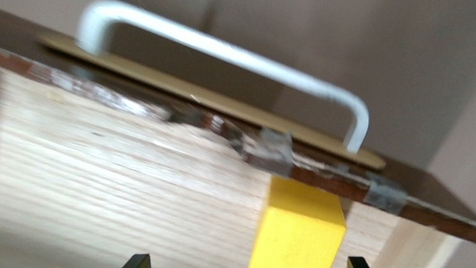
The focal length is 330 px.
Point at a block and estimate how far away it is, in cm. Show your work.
Location: (303, 227)
Edge pixels: (260, 223), (340, 244)
Size in the image = √((340 − 260)² + (244 − 223)²) = 83 px
True size ≈ 5.1 cm
Depth = focal length × true size / size in the image = 330 × 5.1 / 83 = 20.3 cm
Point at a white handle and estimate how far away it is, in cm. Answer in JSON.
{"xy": [102, 13], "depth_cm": 17.4}
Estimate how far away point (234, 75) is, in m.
0.32
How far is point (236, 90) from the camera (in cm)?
32.7
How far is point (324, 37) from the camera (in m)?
0.31
